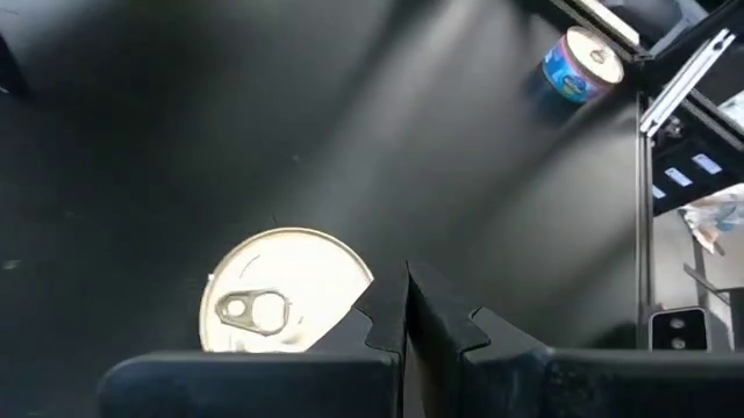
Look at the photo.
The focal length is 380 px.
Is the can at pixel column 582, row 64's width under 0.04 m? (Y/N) N
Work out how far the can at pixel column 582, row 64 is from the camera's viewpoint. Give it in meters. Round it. 0.42 m
